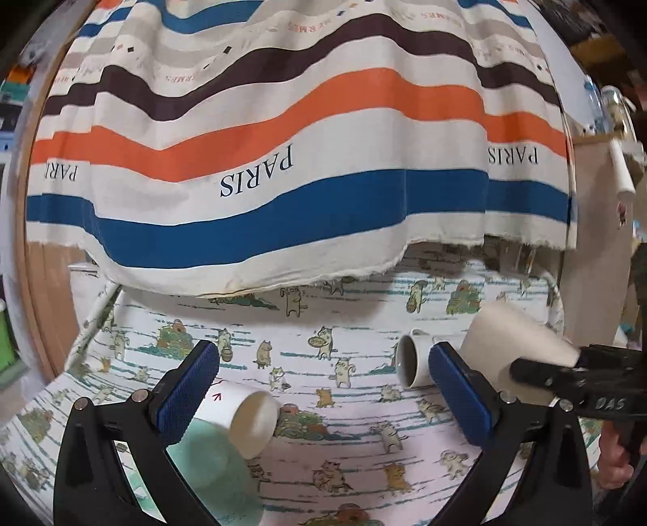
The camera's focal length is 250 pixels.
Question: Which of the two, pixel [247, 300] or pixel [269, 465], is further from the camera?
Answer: I think pixel [247, 300].

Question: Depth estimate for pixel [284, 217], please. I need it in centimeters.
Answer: Close to 26.5 cm.

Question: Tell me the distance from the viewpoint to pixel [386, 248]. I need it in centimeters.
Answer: Estimated at 26.8 cm.

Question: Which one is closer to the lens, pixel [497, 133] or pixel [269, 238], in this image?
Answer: Should be pixel [269, 238].

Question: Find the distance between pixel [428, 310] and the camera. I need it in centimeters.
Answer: Around 38.6 cm.

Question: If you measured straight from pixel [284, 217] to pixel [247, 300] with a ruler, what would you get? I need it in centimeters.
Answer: Roughly 16.0 cm in a straight line.

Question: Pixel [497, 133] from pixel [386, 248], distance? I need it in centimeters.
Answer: 37.4 cm or so.

